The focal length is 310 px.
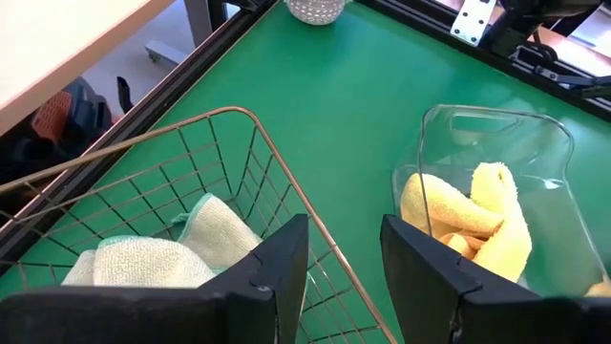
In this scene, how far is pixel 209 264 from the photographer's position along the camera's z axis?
0.958ft

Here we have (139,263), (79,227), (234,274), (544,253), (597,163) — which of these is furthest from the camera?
(597,163)

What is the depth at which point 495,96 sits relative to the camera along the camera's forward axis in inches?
19.02

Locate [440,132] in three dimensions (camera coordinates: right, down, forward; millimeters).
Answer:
(156, -50, 361)

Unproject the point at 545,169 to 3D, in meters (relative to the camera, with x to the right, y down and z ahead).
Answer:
(0.319, -0.007, 0.410)

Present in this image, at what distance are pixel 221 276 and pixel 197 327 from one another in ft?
0.093

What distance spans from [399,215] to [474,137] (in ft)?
0.436

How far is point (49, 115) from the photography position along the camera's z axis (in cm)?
73.7

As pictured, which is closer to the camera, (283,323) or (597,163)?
(283,323)

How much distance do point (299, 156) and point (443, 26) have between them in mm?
367

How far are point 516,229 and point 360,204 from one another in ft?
0.518

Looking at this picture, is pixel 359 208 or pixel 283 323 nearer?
pixel 283 323

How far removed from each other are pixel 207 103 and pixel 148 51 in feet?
4.499

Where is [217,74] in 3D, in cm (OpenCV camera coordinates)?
(-12.7, -14.1, 43.0)

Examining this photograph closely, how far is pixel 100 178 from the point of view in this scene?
0.343 m

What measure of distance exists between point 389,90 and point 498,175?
21.9 cm

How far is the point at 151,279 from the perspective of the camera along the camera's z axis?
0.223 meters

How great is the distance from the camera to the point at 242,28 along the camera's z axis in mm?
466

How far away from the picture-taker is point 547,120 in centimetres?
32.9

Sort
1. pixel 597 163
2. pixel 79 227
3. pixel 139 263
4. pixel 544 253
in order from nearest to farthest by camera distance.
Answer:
pixel 139 263, pixel 79 227, pixel 544 253, pixel 597 163

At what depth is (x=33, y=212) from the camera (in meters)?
0.307

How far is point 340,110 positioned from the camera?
0.431 m
